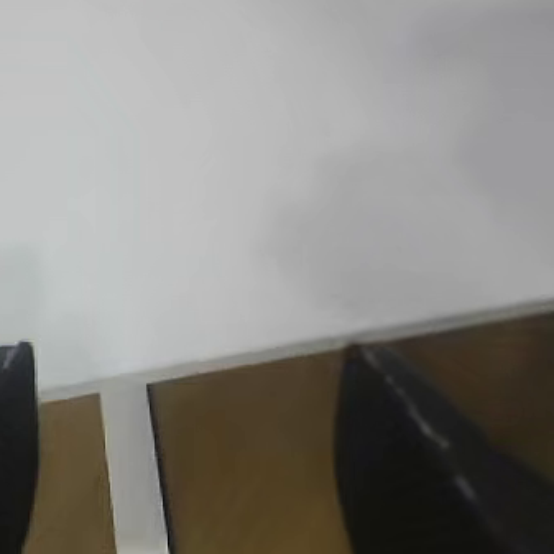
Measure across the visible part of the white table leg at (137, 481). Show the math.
True size ≈ 6.1 cm
Opposite edges: (111, 485), (160, 478)
Size in pixels = sqrt((160 - 111)^2 + (485 - 478)^2) = 49 px
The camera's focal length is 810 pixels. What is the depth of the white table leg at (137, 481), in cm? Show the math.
Depth = focal length * true size / size in pixels = 810 * 6.1 / 49 = 100.8 cm
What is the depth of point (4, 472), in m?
0.100
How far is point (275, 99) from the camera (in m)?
0.367
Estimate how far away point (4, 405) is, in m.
0.098
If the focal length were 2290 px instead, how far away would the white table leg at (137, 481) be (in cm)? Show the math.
Depth = focal length * true size / size in pixels = 2290 * 6.1 / 49 = 285.1 cm
